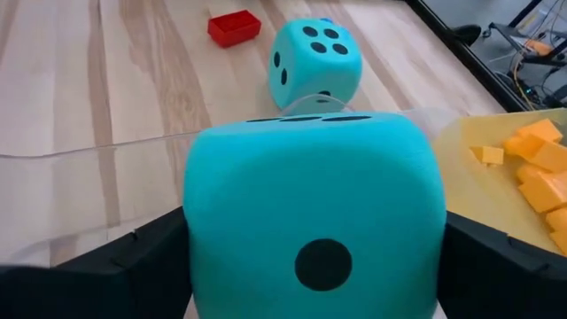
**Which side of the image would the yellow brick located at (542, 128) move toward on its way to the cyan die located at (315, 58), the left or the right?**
left

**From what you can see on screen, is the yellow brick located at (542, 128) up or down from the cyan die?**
down

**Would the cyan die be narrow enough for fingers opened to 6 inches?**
yes

